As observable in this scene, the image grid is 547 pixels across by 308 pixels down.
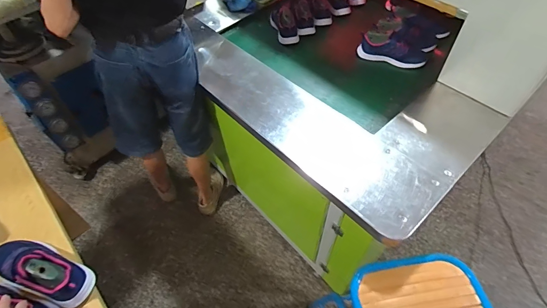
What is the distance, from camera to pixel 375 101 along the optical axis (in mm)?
1122

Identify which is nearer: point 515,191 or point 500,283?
point 500,283

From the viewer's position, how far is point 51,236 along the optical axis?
75.6 cm

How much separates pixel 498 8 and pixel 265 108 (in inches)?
26.92

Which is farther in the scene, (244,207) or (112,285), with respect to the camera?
(244,207)

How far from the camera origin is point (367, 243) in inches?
56.86

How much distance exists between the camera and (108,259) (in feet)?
4.504

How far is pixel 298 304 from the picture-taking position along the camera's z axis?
4.576 ft

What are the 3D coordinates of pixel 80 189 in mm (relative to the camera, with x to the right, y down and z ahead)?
(-1026, 188, 1709)

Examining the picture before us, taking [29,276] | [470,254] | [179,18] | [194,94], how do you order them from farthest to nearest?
[470,254], [194,94], [179,18], [29,276]

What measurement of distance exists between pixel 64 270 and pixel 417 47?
1326 mm

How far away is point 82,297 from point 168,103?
64.8 cm

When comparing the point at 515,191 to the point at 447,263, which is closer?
the point at 447,263

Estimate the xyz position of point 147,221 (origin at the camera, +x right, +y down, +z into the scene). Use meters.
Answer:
(-0.604, 0.322, 1.565)

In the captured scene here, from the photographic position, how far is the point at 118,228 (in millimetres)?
1528

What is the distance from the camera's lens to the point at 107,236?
150.2 centimetres

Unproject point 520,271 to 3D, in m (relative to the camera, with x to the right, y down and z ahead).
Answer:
(0.980, 0.467, 1.390)

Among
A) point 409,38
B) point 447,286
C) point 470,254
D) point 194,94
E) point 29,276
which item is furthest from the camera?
point 470,254

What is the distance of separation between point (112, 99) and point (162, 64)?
229 millimetres

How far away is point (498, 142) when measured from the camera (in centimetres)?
165.3

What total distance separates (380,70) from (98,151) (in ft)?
4.768

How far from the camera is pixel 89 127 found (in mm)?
1482

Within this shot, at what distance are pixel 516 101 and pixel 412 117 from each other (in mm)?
268
